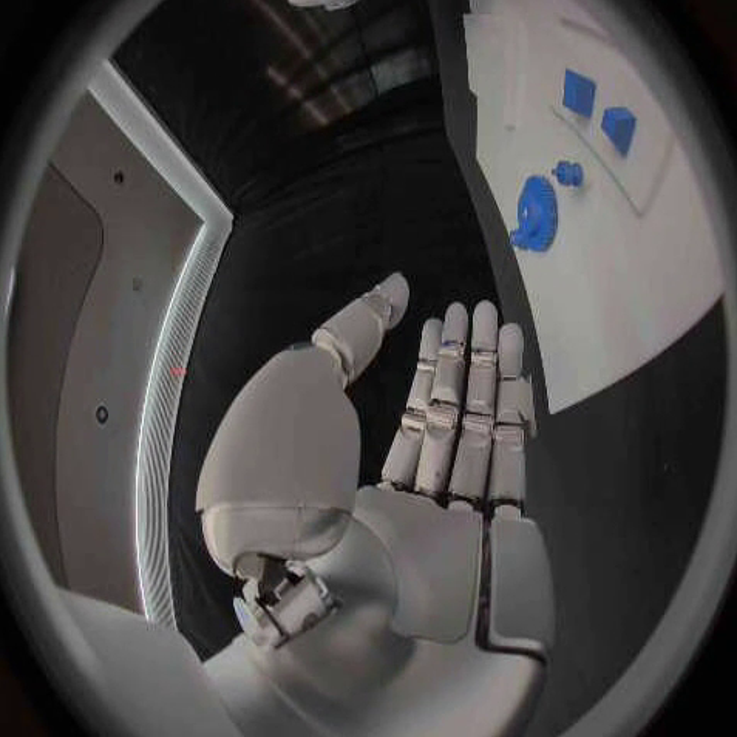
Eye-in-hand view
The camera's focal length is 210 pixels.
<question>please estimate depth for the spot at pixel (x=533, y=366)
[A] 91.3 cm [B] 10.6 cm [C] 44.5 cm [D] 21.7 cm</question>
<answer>D</answer>
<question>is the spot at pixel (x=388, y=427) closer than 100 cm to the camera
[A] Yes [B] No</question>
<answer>A</answer>
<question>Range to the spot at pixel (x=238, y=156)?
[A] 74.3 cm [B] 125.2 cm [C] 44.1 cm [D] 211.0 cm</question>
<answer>A</answer>
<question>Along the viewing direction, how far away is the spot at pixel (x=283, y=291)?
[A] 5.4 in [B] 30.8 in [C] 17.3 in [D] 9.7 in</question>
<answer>B</answer>
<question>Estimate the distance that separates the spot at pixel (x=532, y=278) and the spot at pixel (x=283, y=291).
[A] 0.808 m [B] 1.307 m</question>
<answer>A</answer>
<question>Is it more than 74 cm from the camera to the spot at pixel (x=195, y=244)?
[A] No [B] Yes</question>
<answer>B</answer>
